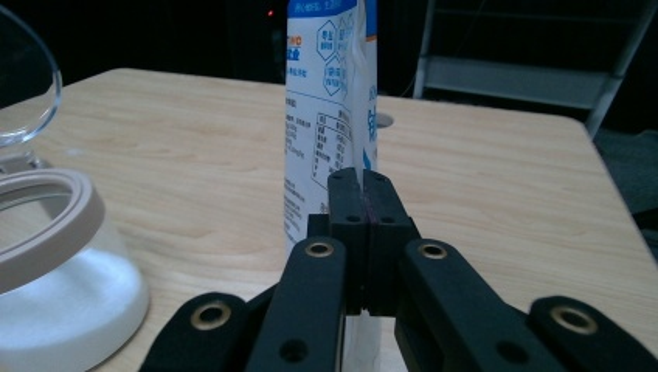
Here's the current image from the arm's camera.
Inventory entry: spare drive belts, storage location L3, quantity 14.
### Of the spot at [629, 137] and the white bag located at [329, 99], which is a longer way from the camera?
spot at [629, 137]

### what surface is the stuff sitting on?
A light wood-grain tabletop

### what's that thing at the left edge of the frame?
It's a round white container with a clear flip-up lid.

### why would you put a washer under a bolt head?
A washer spreads the clamping load and protects the surface under the bolt head.

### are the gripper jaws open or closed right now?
The jaws look closed or almost closed.

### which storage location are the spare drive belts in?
The spare drive belts are in location L3.

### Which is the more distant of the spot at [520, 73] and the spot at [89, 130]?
spot at [520, 73]

